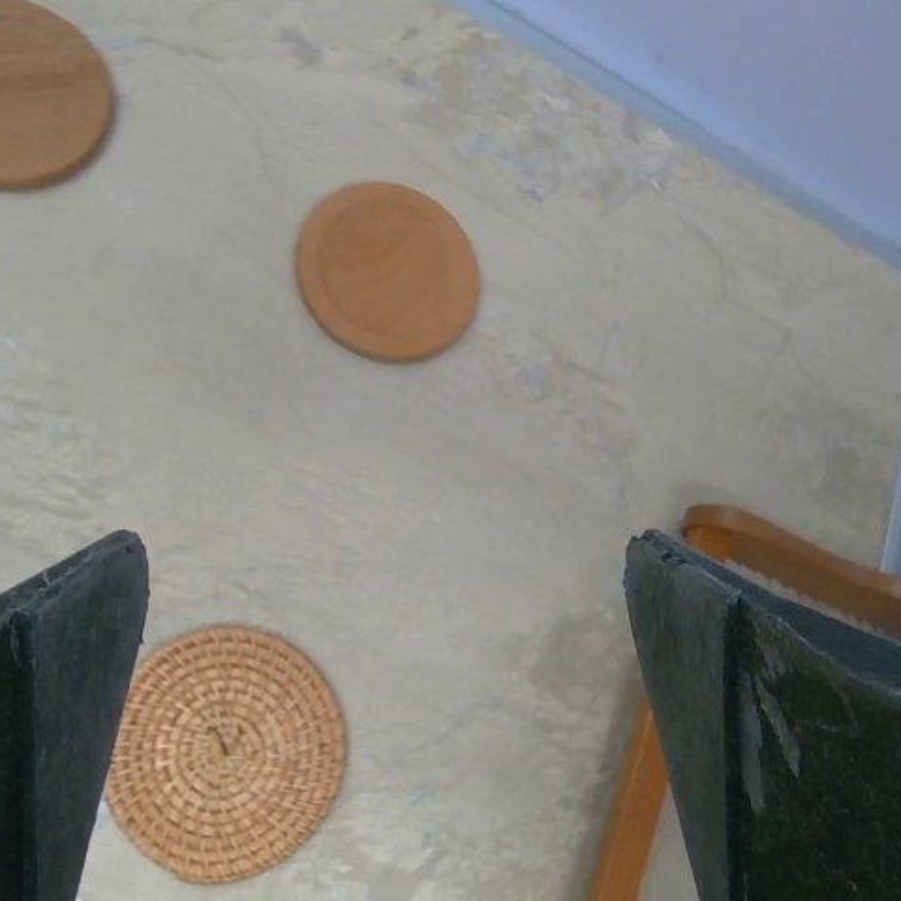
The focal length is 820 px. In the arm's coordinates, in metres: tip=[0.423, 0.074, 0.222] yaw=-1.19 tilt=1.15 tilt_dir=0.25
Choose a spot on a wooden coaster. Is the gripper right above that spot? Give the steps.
Wooden coaster: pixel (0, 85)
Going straight down, the gripper lands at: (253, 611)
Gap right in the image ≈ -0.120 m
Gap up in the image ≈ 0.223 m
Image right, in the arm's axes = (cos(yaw), sin(yaw)) = (cos(-1.19), sin(-1.19)) = (0.372, -0.928)
Image up, in the arm's axes = (-sin(yaw), cos(yaw)) = (0.928, 0.372)
Move = gap right * image right + gap up * image up = -0.120 * (0.372, -0.928) + 0.223 * (0.928, 0.372) = (0.162, 0.194) m
New position = tip + move = (0.423, 0.074) + (0.162, 0.194) = (0.585, 0.268) m
Distance to move = sqrt(0.162^2 + 0.194^2) = 0.253 m
Lined up (within 0.02 m)? 0.253 >= 0.02, so no
